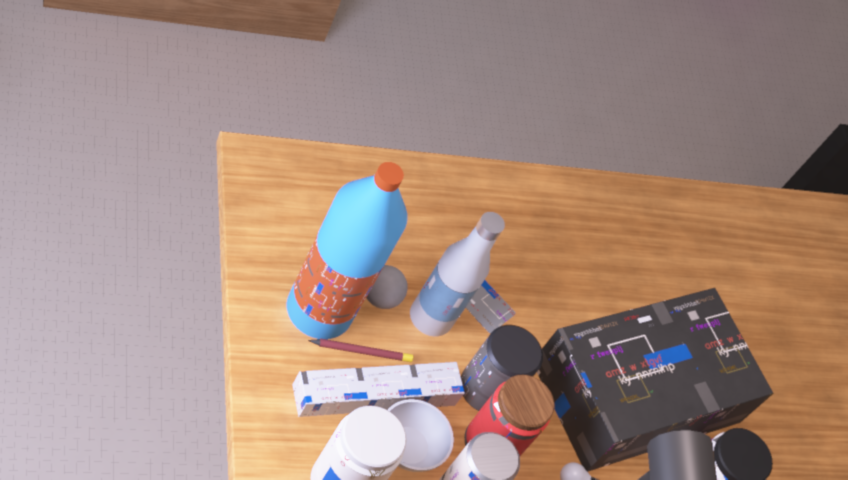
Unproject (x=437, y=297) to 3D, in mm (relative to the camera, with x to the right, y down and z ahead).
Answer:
(17, 72, 1832)

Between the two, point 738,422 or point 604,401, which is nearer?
point 604,401

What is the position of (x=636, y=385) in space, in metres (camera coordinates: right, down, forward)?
(0.267, 0.183, 1.844)

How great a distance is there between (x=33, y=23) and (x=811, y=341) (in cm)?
181.6

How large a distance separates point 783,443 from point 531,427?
1.473ft

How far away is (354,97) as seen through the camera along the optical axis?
327.5 cm

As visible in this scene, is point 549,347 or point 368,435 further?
point 549,347

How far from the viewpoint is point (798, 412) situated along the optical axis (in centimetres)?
202.1

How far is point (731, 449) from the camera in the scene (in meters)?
1.774

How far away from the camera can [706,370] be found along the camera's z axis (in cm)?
189.1

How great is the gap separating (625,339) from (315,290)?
41.0cm

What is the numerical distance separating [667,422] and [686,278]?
31.7cm

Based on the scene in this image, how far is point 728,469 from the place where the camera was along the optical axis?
175.7 cm

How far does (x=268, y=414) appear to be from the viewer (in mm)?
1767

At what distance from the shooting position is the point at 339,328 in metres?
1.831

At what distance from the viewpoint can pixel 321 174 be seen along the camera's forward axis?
1981 millimetres

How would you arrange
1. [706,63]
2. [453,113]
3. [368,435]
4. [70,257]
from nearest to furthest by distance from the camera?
[368,435] → [70,257] → [453,113] → [706,63]
